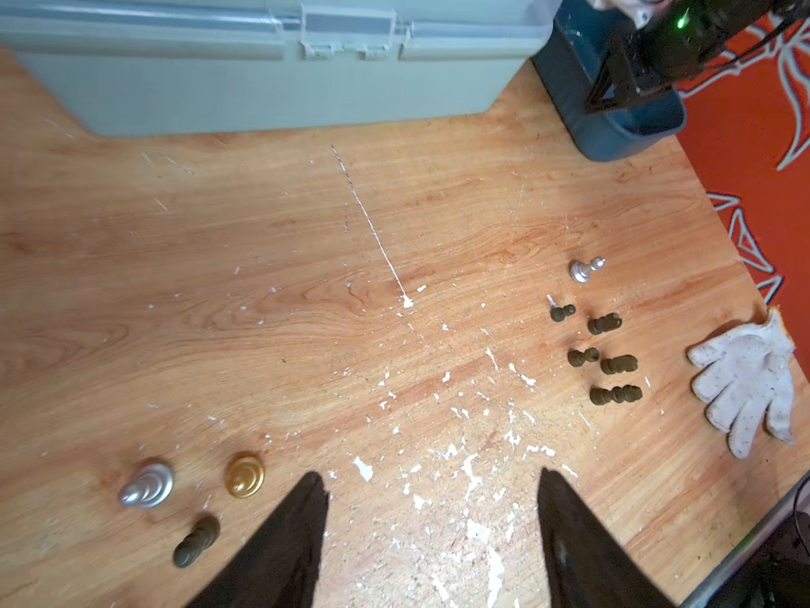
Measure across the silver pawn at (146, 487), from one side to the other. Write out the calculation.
Real size ≈ 2.3 cm
Opposite edges: (135, 477), (162, 502)
Size in the image = √((162 - 135)² + (502 - 477)²) = 37 px
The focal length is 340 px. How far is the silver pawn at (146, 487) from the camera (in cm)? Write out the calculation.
Depth = focal length · real size / size in the image = 340 · 2.3 / 37 = 21.1 cm
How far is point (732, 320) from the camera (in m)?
0.479
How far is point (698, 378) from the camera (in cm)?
42.0
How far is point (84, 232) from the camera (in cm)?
26.5
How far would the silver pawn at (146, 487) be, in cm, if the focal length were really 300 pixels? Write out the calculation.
Depth = focal length · real size / size in the image = 300 · 2.3 / 37 = 18.6 cm
